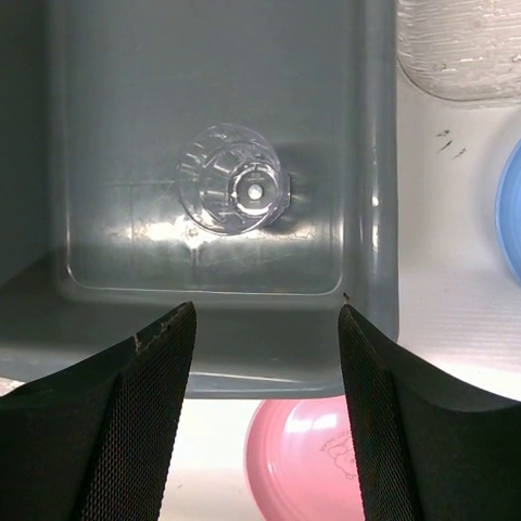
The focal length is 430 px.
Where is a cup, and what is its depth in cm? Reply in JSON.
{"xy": [230, 193], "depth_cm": 40.7}
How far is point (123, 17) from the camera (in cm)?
42.1
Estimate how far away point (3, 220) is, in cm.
39.0
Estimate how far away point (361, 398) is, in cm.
10.2
